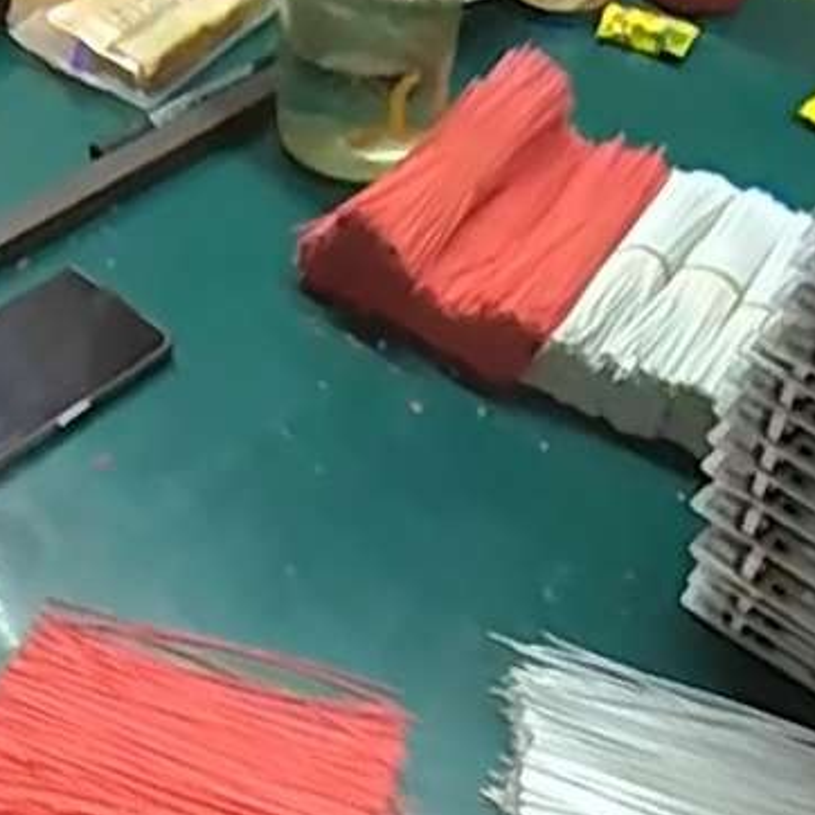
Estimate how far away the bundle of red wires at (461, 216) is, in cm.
66.9
